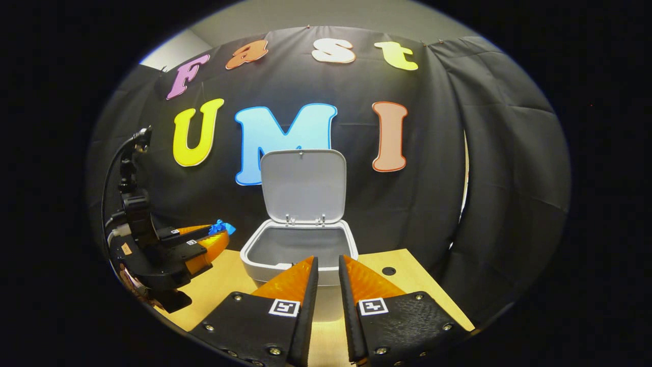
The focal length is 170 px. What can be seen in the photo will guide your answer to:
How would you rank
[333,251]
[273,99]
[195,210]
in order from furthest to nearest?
1. [195,210]
2. [273,99]
3. [333,251]

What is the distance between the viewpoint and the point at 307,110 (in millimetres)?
486

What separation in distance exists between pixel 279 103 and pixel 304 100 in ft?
0.29

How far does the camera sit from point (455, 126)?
1.638 ft

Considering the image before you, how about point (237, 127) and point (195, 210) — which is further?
point (195, 210)

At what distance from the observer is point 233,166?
0.50 metres

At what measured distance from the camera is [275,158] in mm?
337

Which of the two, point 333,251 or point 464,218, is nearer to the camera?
point 333,251

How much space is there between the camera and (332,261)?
44.1cm

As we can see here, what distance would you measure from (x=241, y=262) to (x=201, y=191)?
1.167 ft

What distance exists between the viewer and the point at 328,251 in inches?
16.93

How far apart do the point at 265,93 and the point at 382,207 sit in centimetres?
66.4

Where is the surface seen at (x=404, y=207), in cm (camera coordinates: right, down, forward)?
(32.4, 8.9, 62.0)

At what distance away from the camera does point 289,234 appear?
0.40 metres

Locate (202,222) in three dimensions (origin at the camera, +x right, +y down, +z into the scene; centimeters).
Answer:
(-54.4, 16.8, 53.8)

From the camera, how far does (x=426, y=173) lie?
0.58 meters

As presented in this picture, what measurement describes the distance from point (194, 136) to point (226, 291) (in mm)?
660
